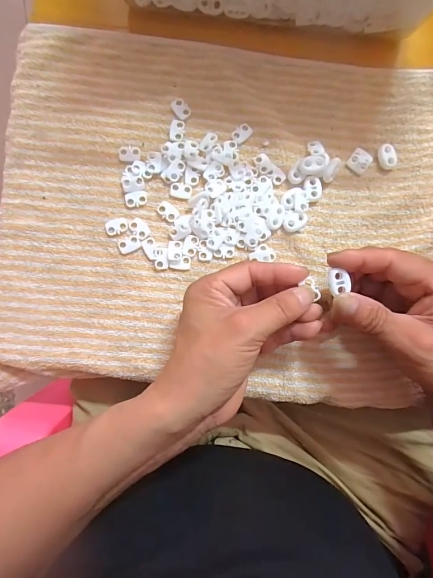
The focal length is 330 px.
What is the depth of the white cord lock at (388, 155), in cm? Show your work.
Opposite edges: (387, 143), (387, 170)
Real size ~ 2.4 cm
Size in pixels = 170 - 143 = 27 px
Depth = focal length * real size / size in pixels = 330 * 2.4 / 27 = 29.3 cm
